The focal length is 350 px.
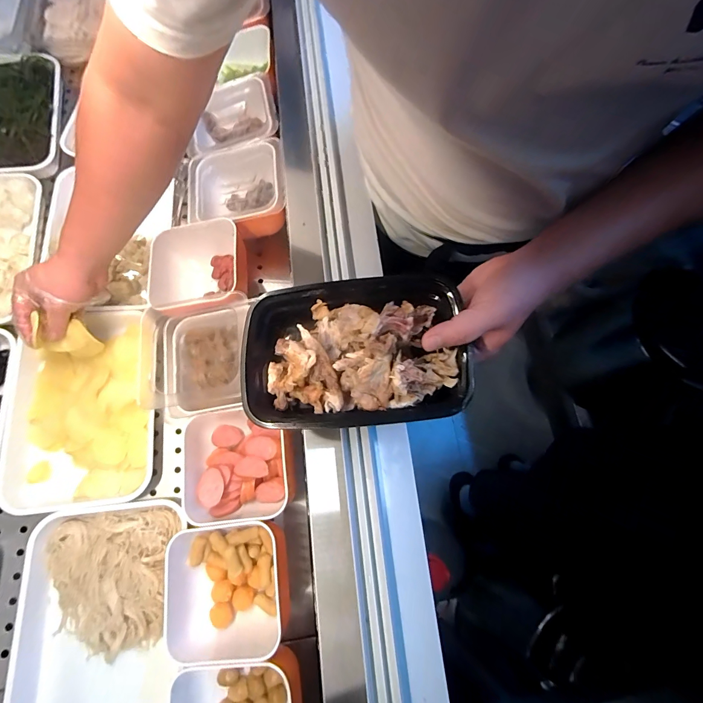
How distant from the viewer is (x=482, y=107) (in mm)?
258

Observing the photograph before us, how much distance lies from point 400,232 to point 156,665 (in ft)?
2.332

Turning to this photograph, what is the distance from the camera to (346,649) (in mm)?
358

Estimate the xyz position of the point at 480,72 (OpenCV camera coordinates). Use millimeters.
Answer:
(83, -180, 235)

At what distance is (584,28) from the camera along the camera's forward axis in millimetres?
210

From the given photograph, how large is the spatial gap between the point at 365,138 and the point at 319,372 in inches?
10.82

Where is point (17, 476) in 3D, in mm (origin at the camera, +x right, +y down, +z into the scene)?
(-500, 187, 510)

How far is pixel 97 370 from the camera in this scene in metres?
0.559

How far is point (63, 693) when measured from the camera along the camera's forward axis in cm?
45.0

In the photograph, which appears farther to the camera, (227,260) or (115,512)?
(227,260)

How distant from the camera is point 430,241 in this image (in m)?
0.486

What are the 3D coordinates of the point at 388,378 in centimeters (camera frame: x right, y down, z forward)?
(3.3, 2.6, 32.5)

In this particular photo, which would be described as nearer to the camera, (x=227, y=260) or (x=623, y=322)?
(x=227, y=260)

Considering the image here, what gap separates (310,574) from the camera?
1.737 feet

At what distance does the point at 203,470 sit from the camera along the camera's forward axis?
516 mm

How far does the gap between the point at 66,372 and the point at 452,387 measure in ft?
1.999

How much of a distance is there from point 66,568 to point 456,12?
722mm

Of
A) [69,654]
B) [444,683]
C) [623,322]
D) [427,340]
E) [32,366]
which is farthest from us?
[623,322]

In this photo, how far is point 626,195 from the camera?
1.020 ft

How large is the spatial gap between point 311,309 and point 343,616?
1.072ft

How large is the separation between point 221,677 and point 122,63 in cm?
71.9

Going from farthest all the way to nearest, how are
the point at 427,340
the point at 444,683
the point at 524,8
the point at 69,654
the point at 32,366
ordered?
the point at 32,366
the point at 69,654
the point at 444,683
the point at 427,340
the point at 524,8

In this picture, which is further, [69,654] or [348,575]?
[69,654]
